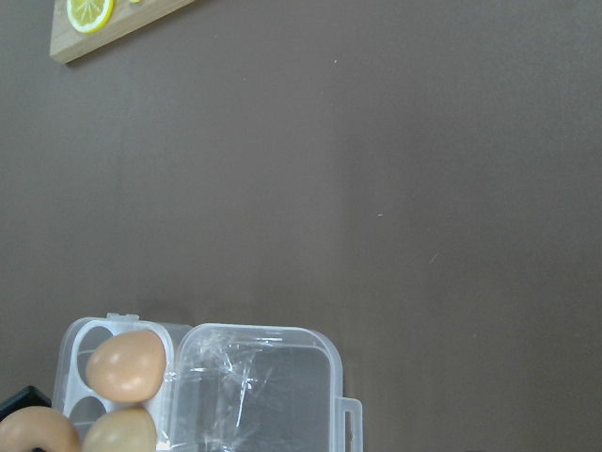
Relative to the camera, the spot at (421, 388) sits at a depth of twenty-three centimetres.
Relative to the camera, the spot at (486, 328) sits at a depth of twenty-two centimetres.
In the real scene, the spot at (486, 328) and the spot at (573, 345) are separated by four centimetres, point to point.
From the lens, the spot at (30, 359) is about thirty-eight centimetres away.
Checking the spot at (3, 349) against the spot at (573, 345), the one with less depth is the spot at (573, 345).
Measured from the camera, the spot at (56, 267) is thirty-nine centimetres away.
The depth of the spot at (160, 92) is thirty-seven centimetres.
